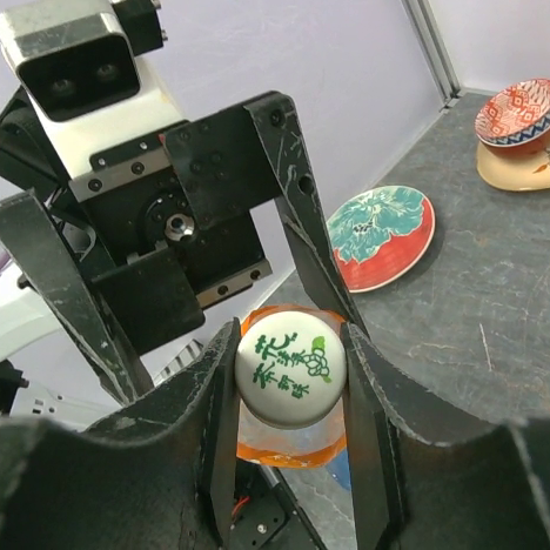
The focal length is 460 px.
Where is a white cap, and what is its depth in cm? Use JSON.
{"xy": [290, 367], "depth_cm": 11.3}
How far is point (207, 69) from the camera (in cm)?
69.8
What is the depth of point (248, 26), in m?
0.702
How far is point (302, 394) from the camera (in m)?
0.107
